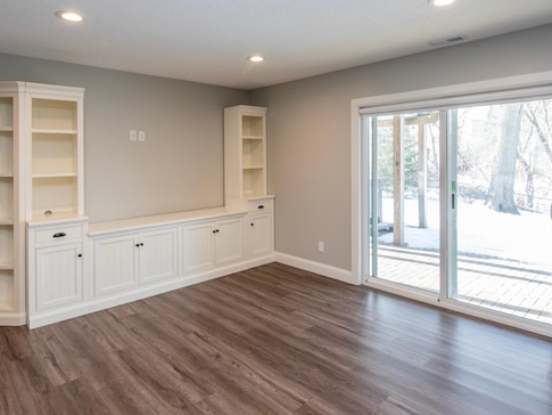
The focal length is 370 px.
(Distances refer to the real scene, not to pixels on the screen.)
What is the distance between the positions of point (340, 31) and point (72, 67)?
2839mm

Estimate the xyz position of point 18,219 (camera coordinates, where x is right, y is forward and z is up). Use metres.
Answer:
(-2.29, 3.41, -0.10)

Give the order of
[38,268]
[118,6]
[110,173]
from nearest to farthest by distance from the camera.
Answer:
[118,6], [38,268], [110,173]

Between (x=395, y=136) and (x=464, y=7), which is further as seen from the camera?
(x=395, y=136)

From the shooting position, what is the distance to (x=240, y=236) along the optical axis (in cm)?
499

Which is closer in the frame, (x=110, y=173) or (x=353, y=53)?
(x=353, y=53)

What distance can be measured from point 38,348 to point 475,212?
12.9 ft

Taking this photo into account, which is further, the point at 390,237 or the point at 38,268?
the point at 390,237

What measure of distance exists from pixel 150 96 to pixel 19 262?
7.41 ft

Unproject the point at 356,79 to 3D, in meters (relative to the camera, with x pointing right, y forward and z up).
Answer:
(0.92, 4.15, 1.46)

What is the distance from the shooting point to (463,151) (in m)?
3.51

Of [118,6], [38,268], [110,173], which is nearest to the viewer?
[118,6]

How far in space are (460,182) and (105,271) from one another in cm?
362

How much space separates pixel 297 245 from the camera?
507 cm

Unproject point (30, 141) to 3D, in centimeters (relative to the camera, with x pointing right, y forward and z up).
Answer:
(-223, 342, 60)

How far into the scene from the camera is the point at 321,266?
4.79 meters

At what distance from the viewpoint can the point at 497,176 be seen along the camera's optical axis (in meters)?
3.32

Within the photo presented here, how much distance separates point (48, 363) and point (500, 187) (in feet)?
12.9

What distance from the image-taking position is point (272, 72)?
4355mm

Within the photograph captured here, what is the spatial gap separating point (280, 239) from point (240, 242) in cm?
62

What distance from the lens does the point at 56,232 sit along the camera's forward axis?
3.51 metres

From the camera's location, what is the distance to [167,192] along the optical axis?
15.7 feet

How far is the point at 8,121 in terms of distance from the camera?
357 cm
